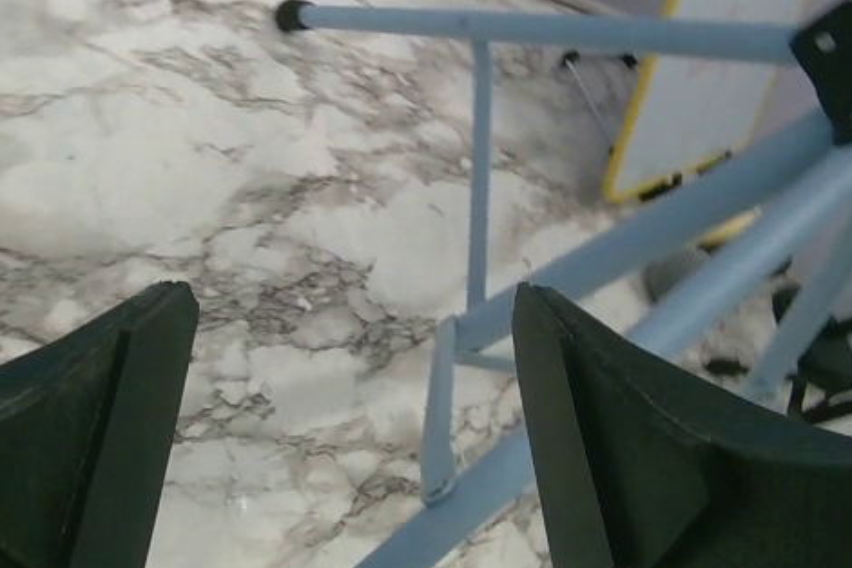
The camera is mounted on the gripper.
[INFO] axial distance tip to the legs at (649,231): 6.0 centimeters.
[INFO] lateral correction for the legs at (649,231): Right 9.2 centimeters.
